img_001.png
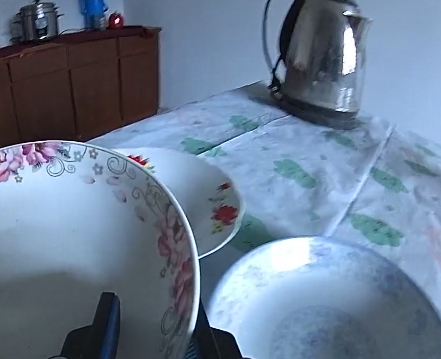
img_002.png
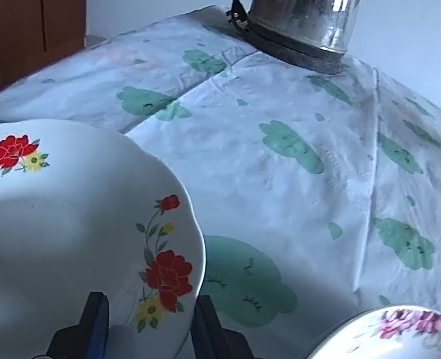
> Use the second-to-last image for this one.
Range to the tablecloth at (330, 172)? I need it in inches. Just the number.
15.7
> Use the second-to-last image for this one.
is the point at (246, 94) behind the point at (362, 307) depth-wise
yep
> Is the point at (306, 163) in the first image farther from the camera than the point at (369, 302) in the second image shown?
yep
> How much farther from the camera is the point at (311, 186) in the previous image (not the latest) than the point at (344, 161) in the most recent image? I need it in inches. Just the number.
3.7
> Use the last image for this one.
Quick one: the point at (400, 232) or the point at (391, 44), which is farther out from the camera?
point at (391, 44)
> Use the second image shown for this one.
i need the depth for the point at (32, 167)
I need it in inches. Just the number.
6.2
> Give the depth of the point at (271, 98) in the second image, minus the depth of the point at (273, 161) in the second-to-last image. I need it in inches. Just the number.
-3.4
